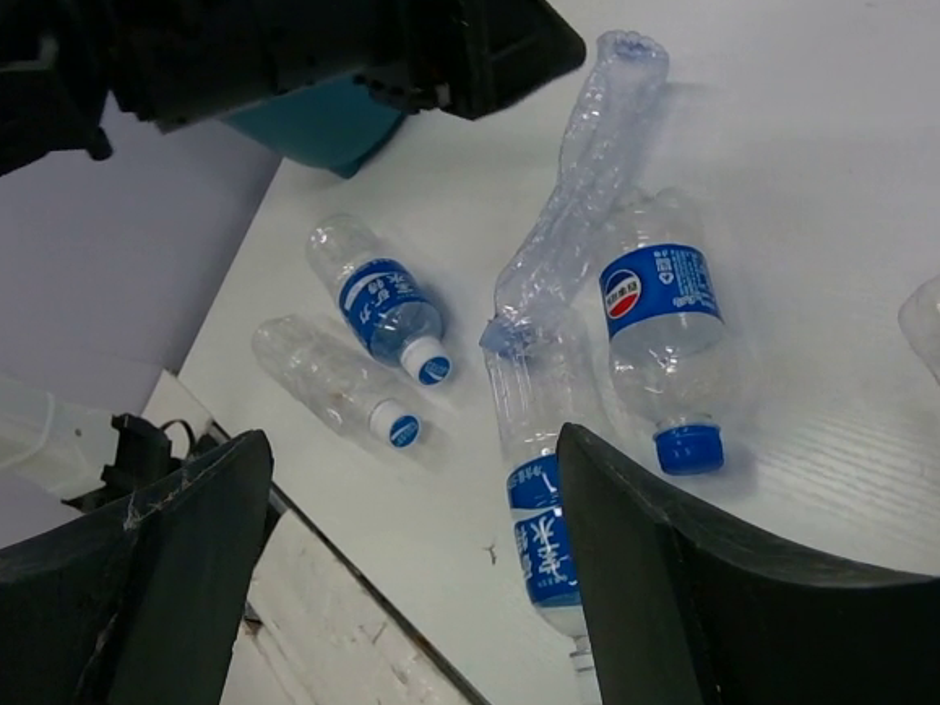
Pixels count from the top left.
The labelled bottle at <672, 358> would end up on which side, left or right, if the picture were turned through 360°?
right
Is it a mistake to try to cover the blue cap at <690, 447> with a cloth cut exactly to the outline of the labelled bottle at <672, 358>?
no
Which of the blue cap at <690, 447> or the labelled bottle at <672, 358> would a compact lightbox more easily hold for photographing?
the blue cap
